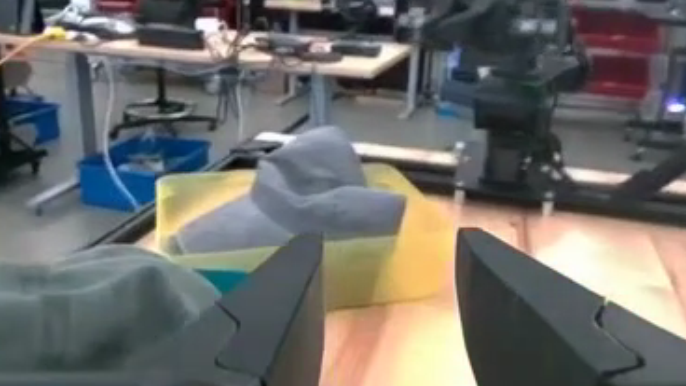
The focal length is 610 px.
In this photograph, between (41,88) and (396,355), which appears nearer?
(396,355)

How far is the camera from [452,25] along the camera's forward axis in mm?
556

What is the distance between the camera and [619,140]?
423.5 cm

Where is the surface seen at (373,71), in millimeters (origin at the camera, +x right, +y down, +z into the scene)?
(108, -428, 2109)

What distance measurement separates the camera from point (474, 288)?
94mm

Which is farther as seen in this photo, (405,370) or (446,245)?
(446,245)

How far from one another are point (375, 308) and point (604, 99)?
443.3cm

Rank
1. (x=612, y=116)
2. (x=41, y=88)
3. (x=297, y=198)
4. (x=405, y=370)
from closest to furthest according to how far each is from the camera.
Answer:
(x=405, y=370), (x=297, y=198), (x=41, y=88), (x=612, y=116)

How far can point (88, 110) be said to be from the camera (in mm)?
2995

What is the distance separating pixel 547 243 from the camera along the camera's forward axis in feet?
2.195

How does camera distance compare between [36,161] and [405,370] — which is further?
[36,161]

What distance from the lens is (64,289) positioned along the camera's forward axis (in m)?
0.267

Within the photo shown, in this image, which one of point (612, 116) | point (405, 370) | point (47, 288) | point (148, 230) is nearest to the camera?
point (47, 288)

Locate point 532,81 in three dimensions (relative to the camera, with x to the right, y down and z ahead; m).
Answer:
(0.221, -0.131, 0.701)

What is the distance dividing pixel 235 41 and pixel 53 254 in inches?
44.10

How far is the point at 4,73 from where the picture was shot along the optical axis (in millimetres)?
2923

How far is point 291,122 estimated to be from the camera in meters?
4.326

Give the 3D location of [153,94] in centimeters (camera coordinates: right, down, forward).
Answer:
(-141.8, -74.2, 447.3)

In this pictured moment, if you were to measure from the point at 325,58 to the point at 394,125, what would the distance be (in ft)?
7.289

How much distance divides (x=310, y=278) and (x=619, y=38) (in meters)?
4.505

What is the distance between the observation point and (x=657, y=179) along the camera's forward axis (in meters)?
0.718

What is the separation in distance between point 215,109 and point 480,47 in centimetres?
384.4

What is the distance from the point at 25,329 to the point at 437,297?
1.242 ft
